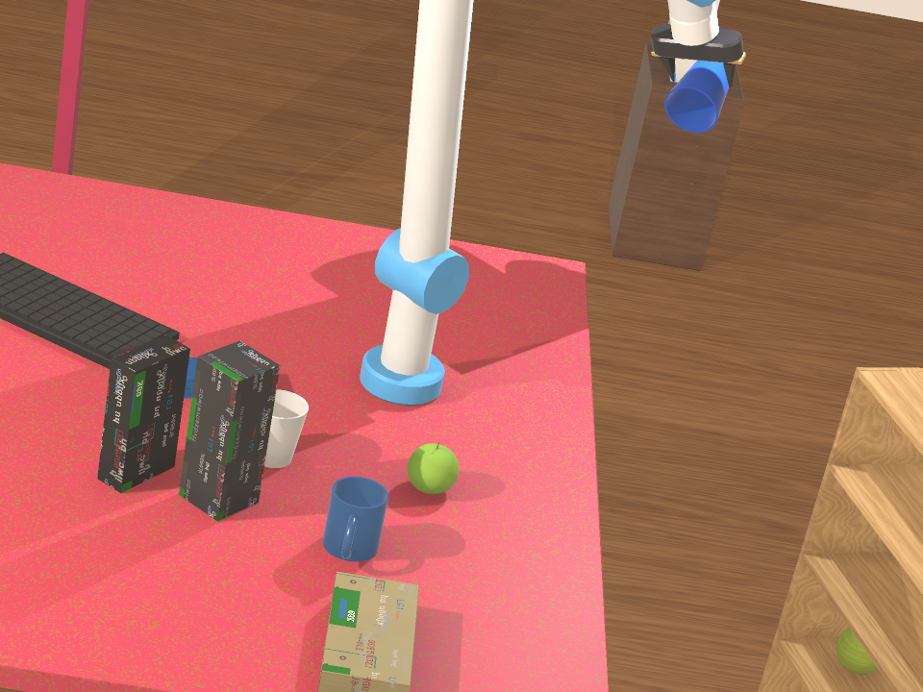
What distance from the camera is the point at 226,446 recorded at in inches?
99.94

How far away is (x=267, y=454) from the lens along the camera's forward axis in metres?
2.70

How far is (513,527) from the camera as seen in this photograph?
2.69 metres

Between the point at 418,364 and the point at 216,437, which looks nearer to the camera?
the point at 216,437

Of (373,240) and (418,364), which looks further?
(373,240)

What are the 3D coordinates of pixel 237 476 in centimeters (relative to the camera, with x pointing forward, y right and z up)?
(257.8, -26.2, -15.3)

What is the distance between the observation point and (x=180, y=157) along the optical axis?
17.017ft

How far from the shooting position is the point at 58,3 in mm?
5889

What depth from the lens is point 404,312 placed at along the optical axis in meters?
2.86

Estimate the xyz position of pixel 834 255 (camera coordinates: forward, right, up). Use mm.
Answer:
(5357, 909, 222)

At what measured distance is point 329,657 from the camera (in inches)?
91.70

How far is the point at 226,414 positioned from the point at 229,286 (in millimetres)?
599

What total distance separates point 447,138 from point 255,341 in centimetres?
44.5

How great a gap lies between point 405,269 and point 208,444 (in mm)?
405

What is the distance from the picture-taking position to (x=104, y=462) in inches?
102.47

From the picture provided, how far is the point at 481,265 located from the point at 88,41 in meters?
2.68

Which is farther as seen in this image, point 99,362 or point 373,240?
point 373,240
